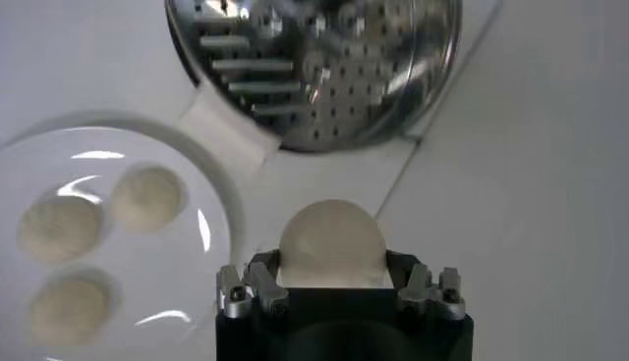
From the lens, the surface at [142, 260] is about 45.5 cm away.
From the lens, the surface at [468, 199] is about 67.3 cm away.
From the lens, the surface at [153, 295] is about 46.7 cm away.
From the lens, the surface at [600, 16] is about 63.8 cm away.
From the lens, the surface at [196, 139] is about 48.0 cm away.
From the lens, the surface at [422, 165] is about 62.7 cm away.
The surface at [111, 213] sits 43.4 cm from the camera.
